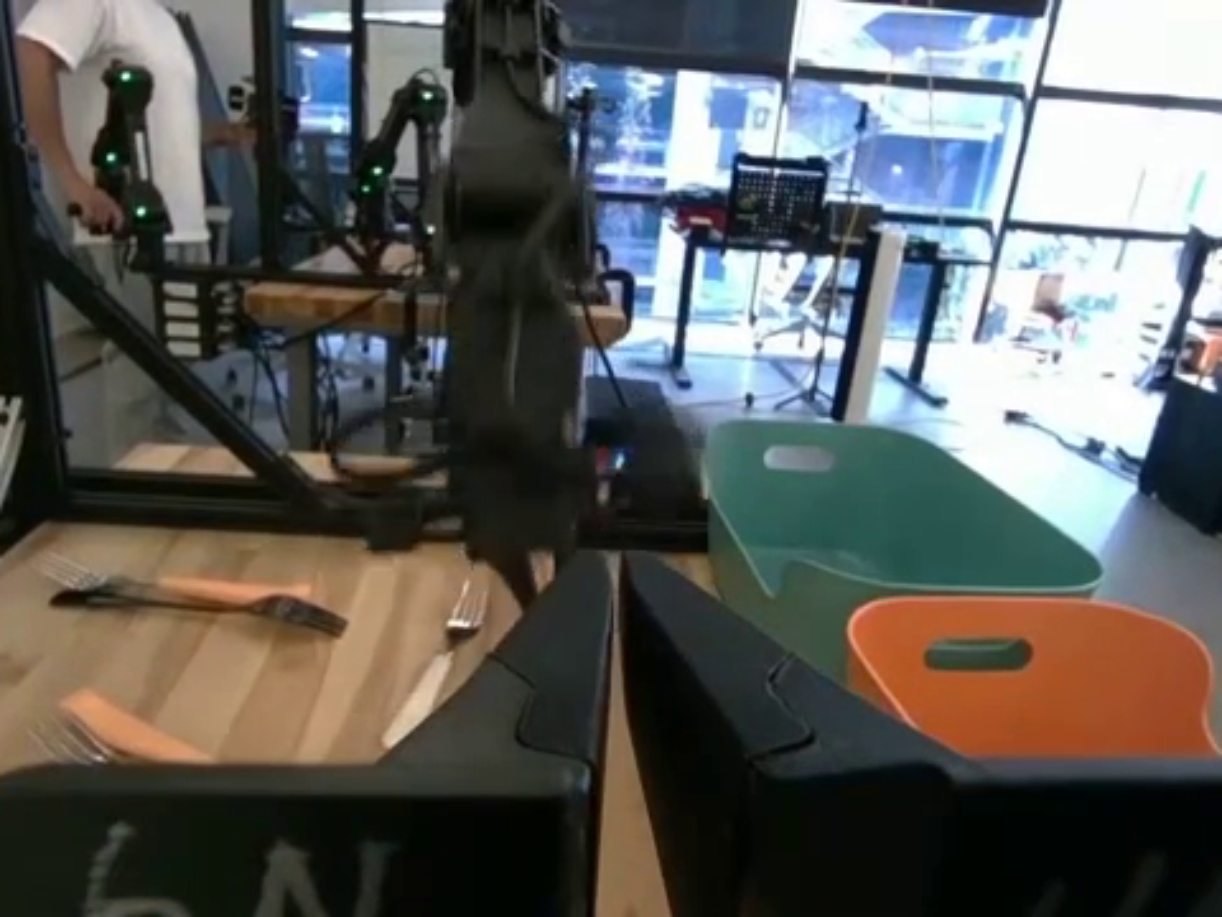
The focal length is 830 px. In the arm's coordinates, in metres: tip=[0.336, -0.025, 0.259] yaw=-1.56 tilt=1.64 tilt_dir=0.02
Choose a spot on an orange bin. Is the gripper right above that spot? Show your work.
Orange bin: pixel (1022, 676)
Spot straight below the gripper: below the picture
Offset right in the picture ~ 0.252 m
Offset up in the picture ~ 0.281 m
Picture right, in the arm's axes = (cos(yaw), sin(yaw)) = (cos(-1.56), sin(-1.56)) = (0.011, -1.000)
Picture up, in the arm's axes = (-sin(yaw), cos(yaw)) = (1.000, 0.011)
Move = offset right * picture right + offset up * picture up = 0.252 * (0.011, -1.000) + 0.281 * (1.000, 0.011) = (0.284, -0.249) m
New position = tip + move = (0.336, -0.025) + (0.284, -0.249) = (0.620, -0.274) m
Distance to move = sqrt(0.284**2 + (-0.249)**2) = 0.378 m
Lined up (within 0.02 m)? 0.378 >= 0.02, so no
